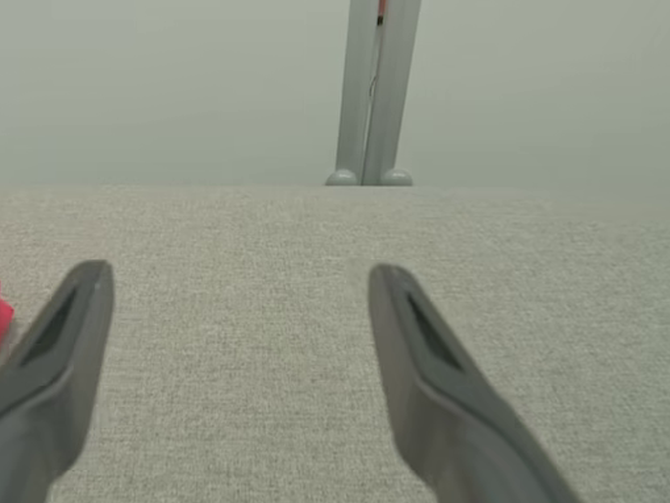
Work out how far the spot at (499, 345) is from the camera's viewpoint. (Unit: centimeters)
Around 31 centimeters
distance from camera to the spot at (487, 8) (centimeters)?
Around 73 centimeters
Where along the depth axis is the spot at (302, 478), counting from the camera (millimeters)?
Around 234 millimeters
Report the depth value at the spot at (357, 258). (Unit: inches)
Around 14 inches
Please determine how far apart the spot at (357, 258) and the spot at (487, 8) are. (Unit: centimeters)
Around 48 centimeters
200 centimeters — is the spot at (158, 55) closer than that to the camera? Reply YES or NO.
YES
